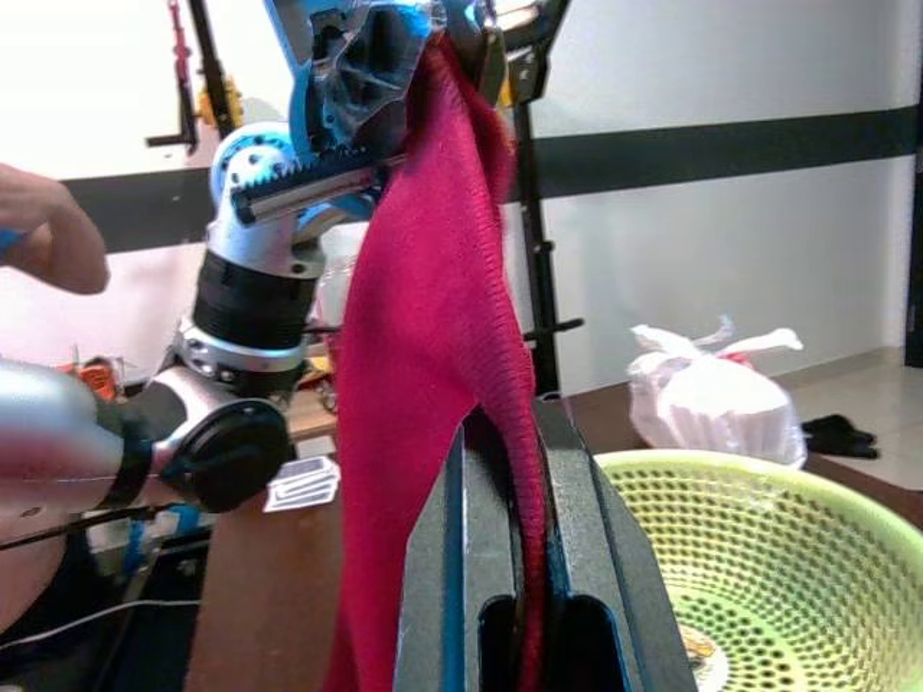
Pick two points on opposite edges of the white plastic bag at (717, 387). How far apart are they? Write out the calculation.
Actual size ≈ 17.9 cm
Edges: (630, 376), (790, 397)
Size in pixels = √((790 − 630)² + (397 − 376)²) = 161 px
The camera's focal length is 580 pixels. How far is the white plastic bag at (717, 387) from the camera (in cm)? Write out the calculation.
Depth = focal length × actual size ÷ size in pixels = 580 × 17.9 ÷ 161 = 64.5 cm
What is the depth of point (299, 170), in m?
0.17
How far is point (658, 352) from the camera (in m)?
0.69
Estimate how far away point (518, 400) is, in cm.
7.9
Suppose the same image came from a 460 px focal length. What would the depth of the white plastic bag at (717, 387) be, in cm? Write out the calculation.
Depth = focal length × actual size ÷ size in pixels = 460 × 17.9 ÷ 161 = 51.1 cm
